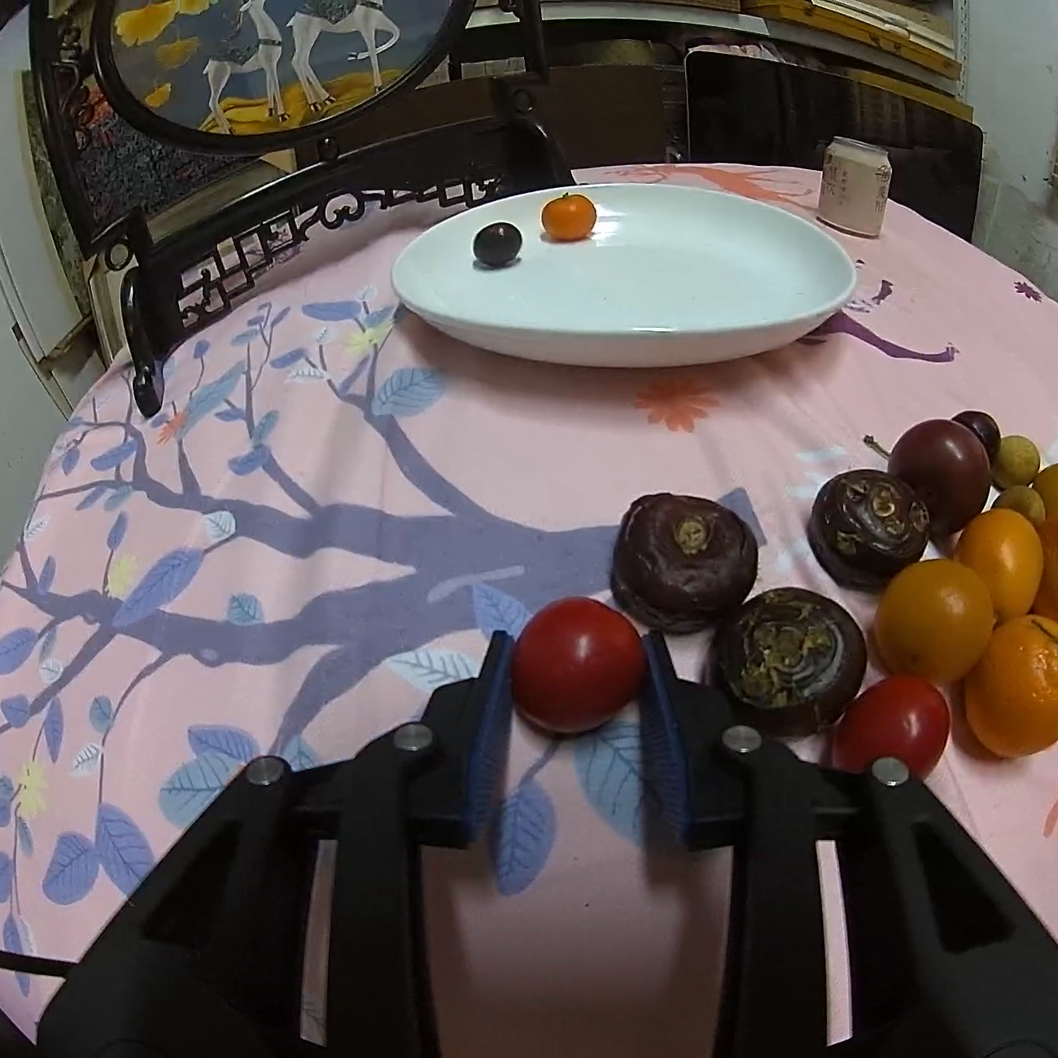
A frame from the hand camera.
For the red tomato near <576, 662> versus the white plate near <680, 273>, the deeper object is the white plate.
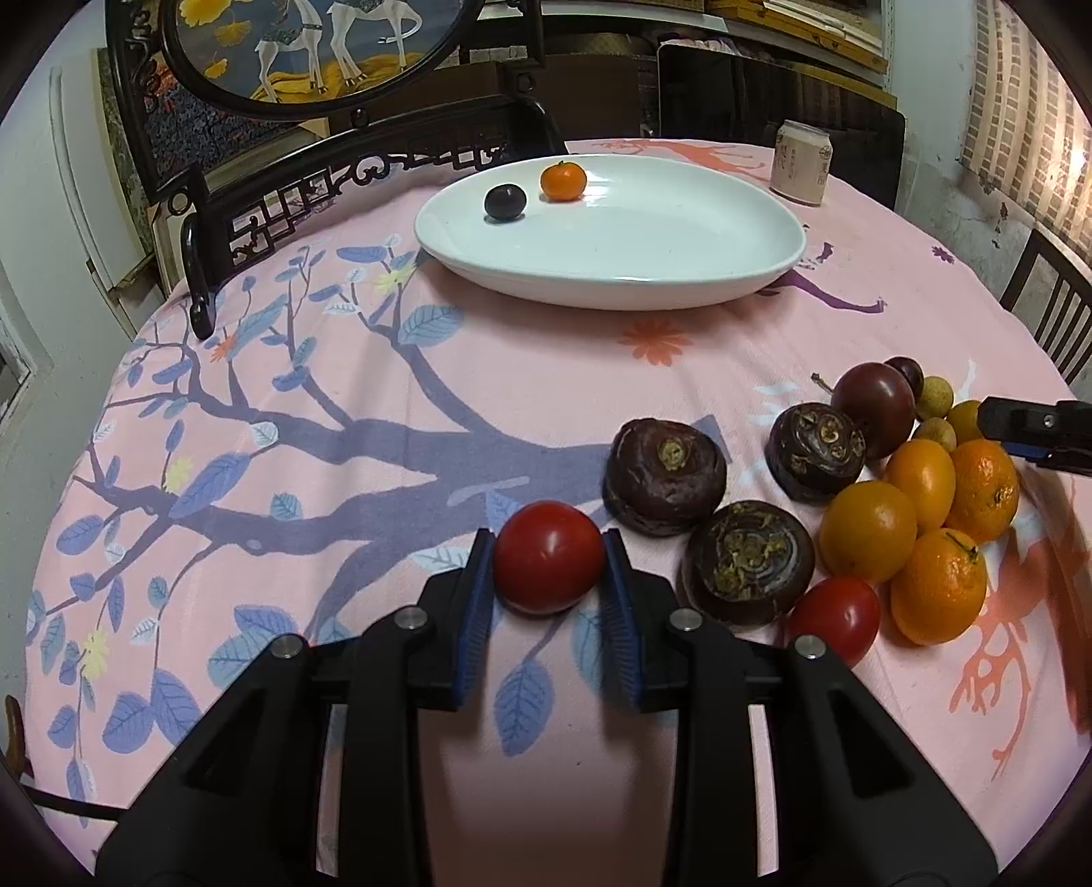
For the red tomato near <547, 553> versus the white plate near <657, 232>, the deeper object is the white plate.
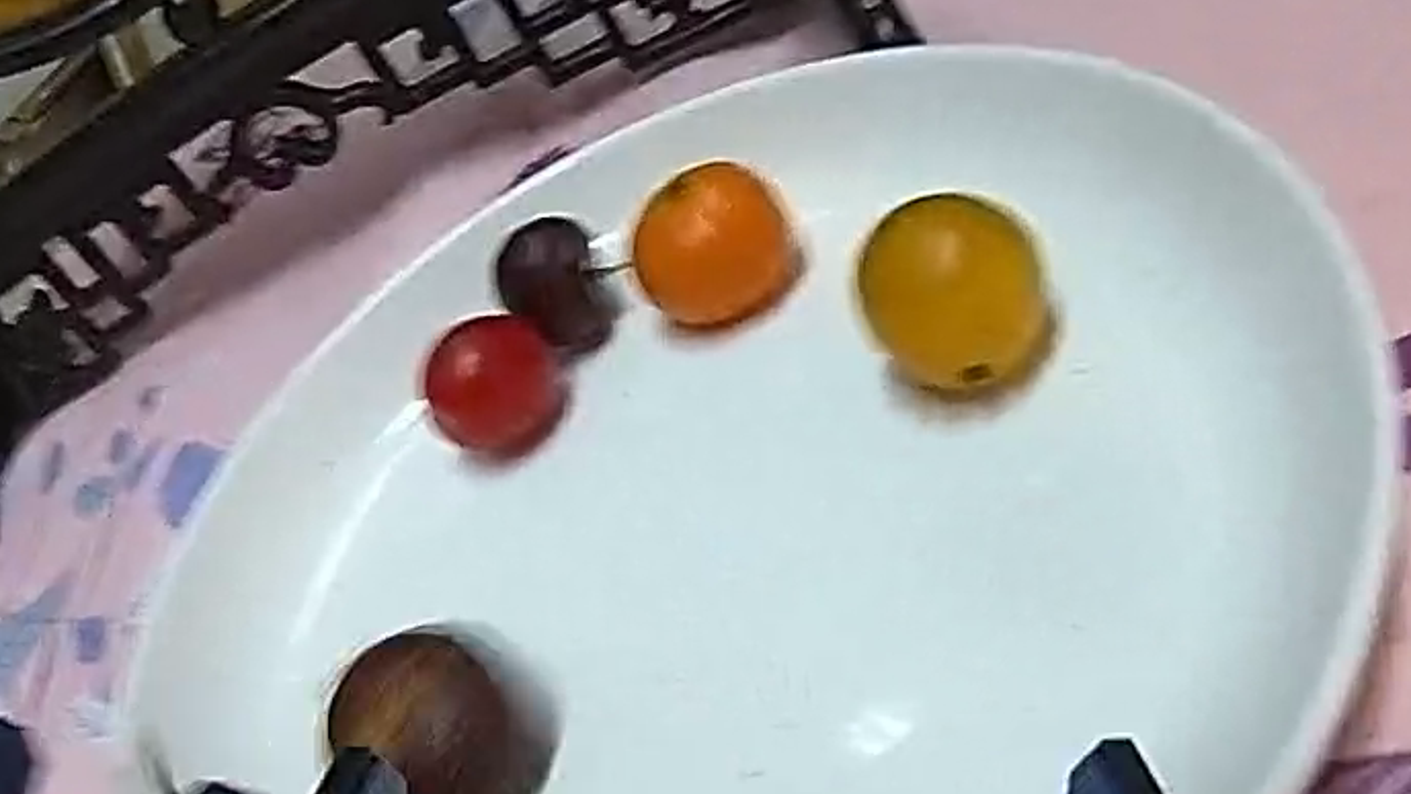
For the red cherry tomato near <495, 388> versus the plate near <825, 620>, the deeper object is the red cherry tomato.
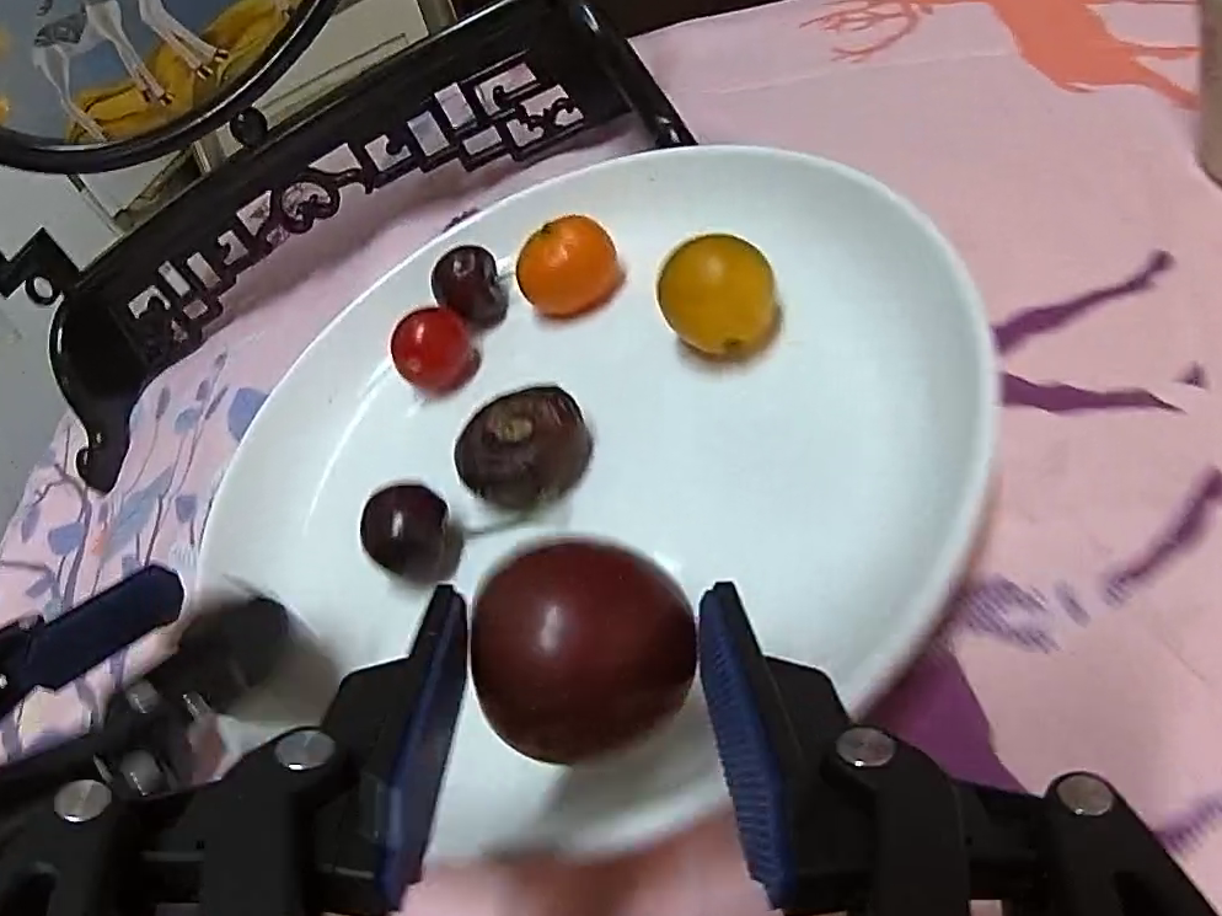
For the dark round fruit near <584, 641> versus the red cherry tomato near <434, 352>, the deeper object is the red cherry tomato.
